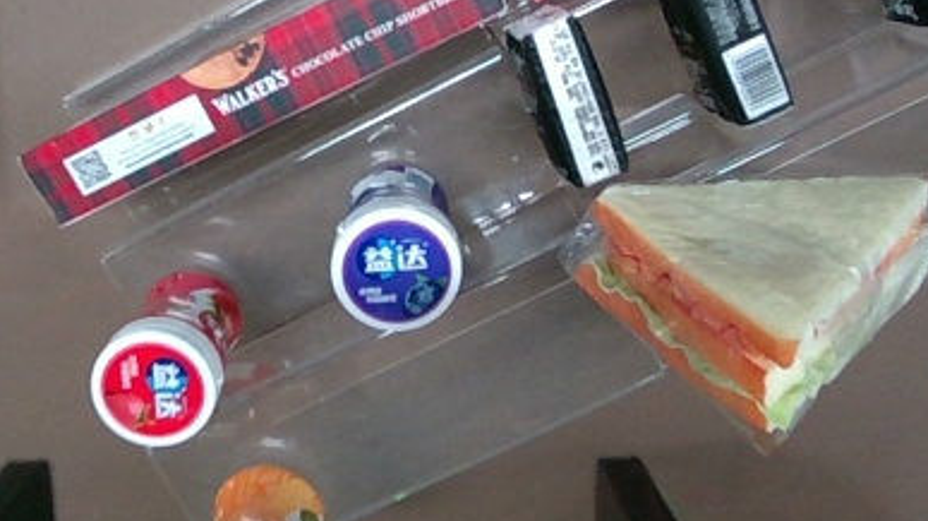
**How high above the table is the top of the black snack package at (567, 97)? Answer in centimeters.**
Around 14.6 cm.

